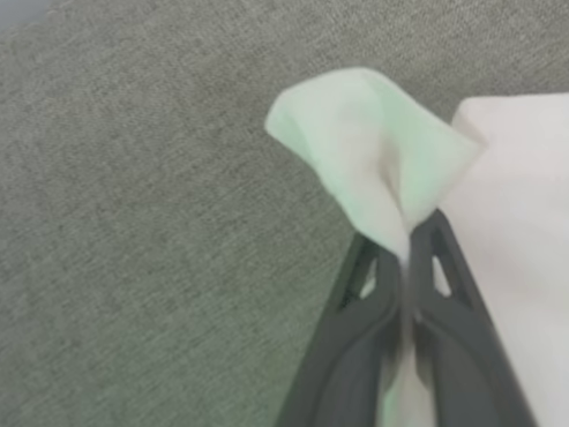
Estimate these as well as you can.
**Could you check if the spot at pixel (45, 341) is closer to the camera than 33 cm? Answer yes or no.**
yes

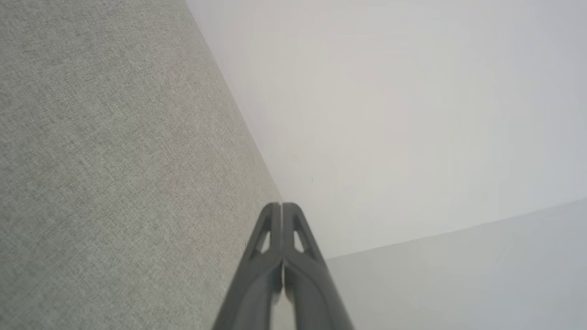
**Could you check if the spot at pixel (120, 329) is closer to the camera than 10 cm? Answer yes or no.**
no

